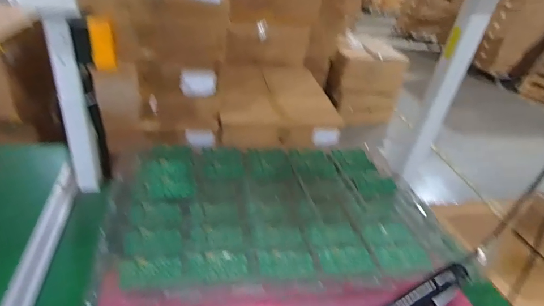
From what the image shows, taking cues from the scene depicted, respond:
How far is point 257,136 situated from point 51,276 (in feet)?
3.212

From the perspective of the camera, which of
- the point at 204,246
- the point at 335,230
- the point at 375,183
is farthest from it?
the point at 375,183

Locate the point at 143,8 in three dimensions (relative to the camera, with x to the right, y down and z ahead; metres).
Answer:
(-0.377, -0.420, 1.035)

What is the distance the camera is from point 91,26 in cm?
55.8

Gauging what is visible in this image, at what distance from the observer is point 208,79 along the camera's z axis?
1224 mm

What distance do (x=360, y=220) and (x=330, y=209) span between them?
2.52 inches

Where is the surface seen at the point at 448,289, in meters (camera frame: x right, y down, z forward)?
(0.278, 0.216, 0.567)

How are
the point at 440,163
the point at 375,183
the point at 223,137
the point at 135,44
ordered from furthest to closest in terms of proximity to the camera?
the point at 440,163 → the point at 223,137 → the point at 135,44 → the point at 375,183

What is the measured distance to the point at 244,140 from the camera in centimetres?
140.5

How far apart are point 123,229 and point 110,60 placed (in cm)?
29.4

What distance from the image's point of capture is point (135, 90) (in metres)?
1.169

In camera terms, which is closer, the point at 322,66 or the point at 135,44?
the point at 135,44

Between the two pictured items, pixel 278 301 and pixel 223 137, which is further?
pixel 223 137

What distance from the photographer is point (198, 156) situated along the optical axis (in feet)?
2.740

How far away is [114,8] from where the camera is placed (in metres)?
0.982

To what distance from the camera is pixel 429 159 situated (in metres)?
2.368

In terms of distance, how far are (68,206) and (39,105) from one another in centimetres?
69.6

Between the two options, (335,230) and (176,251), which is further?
(335,230)

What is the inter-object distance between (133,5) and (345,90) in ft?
6.401

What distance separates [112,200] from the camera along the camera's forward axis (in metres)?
0.685

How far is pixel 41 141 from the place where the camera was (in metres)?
1.243

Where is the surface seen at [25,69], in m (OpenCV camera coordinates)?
(-0.799, -0.268, 1.108)

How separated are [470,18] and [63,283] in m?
0.891
